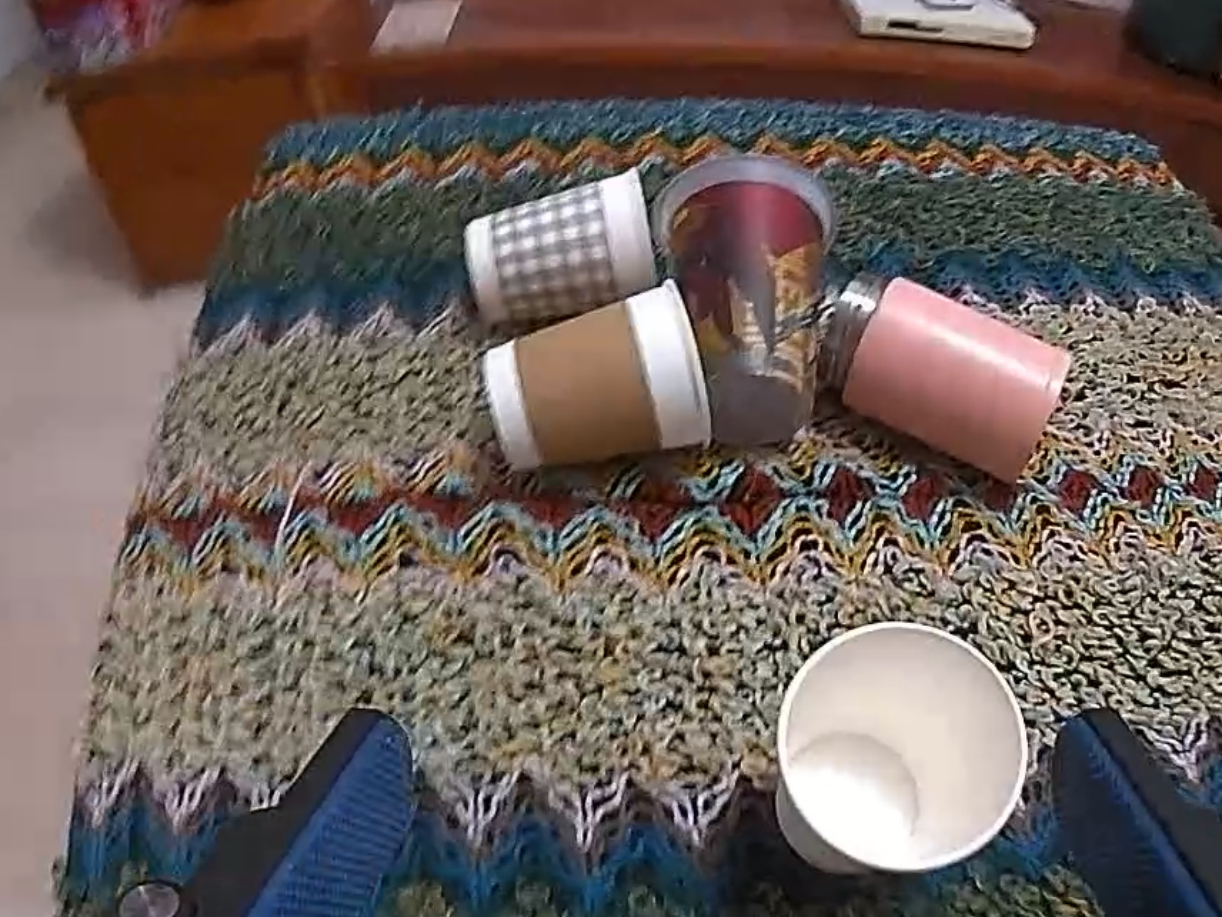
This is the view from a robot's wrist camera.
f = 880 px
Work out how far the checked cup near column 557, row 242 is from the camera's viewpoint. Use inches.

15.3 in

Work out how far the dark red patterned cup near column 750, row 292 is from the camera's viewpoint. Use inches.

14.2 in

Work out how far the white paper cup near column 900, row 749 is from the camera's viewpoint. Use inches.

11.8 in

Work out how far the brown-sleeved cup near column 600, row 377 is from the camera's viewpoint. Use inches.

13.4 in

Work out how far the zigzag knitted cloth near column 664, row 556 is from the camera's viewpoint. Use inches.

14.1 in

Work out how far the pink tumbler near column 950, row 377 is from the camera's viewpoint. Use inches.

14.1 in

